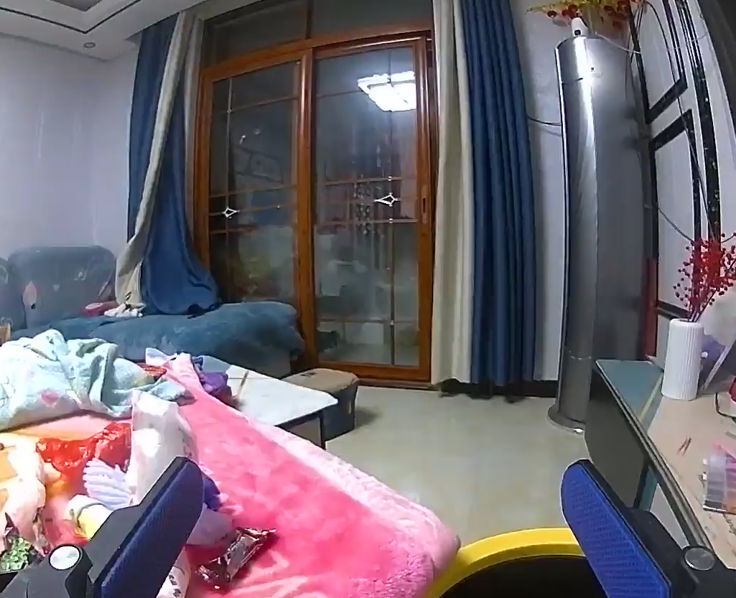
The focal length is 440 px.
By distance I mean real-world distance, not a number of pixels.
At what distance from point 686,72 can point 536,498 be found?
1.646 m

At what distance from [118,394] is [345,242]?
224.4 cm

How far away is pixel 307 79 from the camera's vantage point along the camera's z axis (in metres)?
2.613

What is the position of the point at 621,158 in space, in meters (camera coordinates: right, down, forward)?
(1.098, -0.646, 1.639)

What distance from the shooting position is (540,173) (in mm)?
2098

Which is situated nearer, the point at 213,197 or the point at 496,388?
the point at 496,388

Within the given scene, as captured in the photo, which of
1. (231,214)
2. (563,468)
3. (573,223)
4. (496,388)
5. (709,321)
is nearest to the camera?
(709,321)

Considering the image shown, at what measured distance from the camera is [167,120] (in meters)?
2.600

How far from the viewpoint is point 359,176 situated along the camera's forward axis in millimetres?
2692

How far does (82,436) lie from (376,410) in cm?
176.6

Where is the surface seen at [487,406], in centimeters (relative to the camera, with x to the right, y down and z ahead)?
(60.1, 53.7, 211.9)

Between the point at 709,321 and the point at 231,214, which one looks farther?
the point at 231,214

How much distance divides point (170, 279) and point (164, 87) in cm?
134.8

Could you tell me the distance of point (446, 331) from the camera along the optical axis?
7.389 feet

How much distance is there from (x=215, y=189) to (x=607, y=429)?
2832 mm

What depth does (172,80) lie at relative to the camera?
101.20 inches

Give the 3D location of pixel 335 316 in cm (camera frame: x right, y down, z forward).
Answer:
(-20.8, 11.4, 283.9)

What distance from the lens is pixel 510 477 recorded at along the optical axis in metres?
1.419

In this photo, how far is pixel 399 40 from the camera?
8.003 feet

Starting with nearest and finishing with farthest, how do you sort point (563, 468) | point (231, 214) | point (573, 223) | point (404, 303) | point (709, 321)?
point (709, 321), point (563, 468), point (573, 223), point (404, 303), point (231, 214)

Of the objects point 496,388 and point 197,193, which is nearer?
point 496,388

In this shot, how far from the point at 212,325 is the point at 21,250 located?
5.975 ft

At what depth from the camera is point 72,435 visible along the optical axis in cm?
48.8
